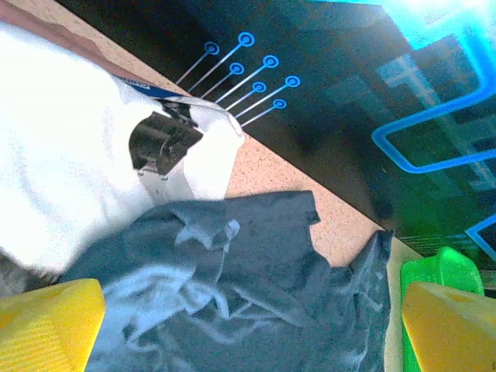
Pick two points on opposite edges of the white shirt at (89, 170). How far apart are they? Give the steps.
Physical span ≈ 14.4 cm
Edge pixels: (50, 272), (123, 82)
Apparent span = √((123 - 50)² + (272 - 82)²) = 204 px
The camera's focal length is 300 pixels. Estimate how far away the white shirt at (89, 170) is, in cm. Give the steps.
Depth = focal length × physical span / apparent span = 300 × 14.4 / 204 = 21.2 cm
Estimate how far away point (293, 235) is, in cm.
48.2
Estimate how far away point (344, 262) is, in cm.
55.7
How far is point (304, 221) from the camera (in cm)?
50.6
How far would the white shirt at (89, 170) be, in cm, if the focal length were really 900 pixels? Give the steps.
Depth = focal length × physical span / apparent span = 900 × 14.4 / 204 = 63.5 cm
